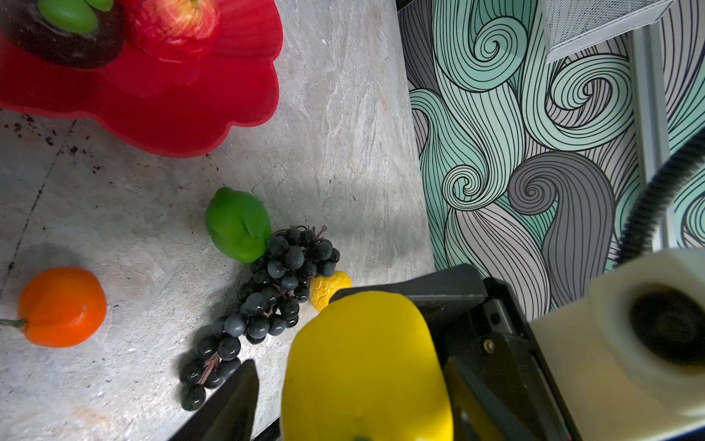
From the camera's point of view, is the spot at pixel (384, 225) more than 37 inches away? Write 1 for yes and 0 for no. 0
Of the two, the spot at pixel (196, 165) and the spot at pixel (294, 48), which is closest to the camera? the spot at pixel (196, 165)
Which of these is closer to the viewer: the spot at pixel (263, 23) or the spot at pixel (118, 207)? the spot at pixel (118, 207)
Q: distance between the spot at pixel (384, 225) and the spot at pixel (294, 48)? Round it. roughly 12 inches
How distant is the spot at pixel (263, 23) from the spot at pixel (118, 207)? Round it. roughly 8 inches
